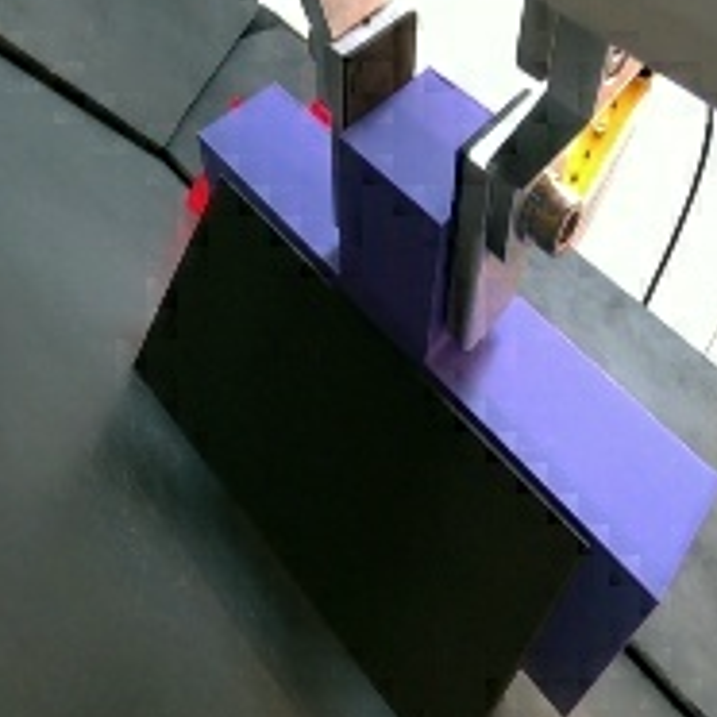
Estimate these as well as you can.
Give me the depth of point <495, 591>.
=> That's 0.127 meters.
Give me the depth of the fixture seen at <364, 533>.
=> That's 0.141 meters.
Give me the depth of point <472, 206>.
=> That's 0.113 meters.
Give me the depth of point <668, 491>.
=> That's 0.130 meters.
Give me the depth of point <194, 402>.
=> That's 0.166 meters.
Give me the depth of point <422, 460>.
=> That's 0.137 meters.
